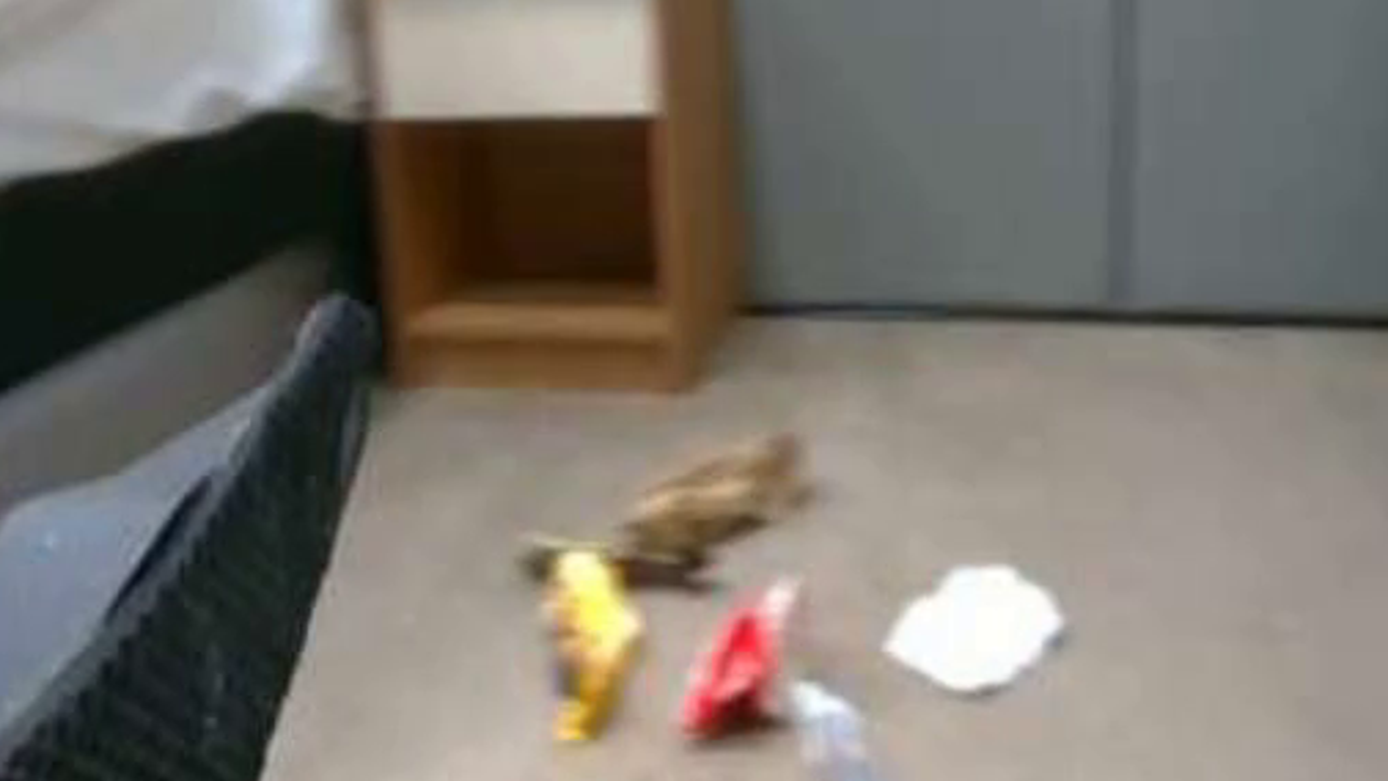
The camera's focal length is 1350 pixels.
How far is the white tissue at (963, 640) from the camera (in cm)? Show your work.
Actual size ≈ 12.7 cm
Edges: (926, 678), (1027, 577)
Apparent size = √((1027 − 926)² + (678 − 577)²) = 143 px
Depth = focal length × actual size ÷ apparent size = 1350 × 12.7 ÷ 143 = 119.9 cm
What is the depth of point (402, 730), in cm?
106.4
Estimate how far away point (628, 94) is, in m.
1.578
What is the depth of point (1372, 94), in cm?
176.5
